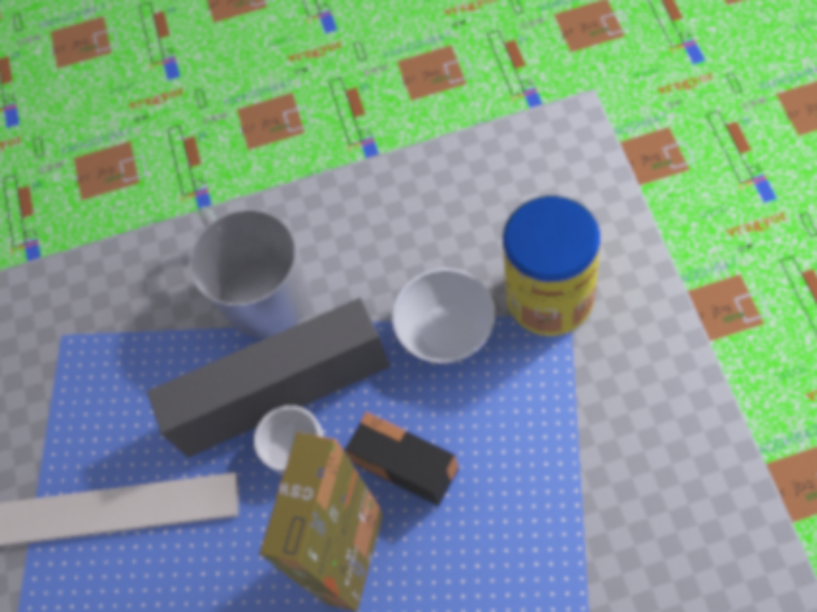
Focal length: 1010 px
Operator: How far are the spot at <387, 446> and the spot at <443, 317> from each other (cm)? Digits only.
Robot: 13.3
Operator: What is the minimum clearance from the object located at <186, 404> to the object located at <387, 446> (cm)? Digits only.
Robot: 4.2
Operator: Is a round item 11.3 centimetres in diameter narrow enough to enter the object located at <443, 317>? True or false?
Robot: False.
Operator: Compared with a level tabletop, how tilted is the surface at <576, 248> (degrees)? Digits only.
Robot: 0
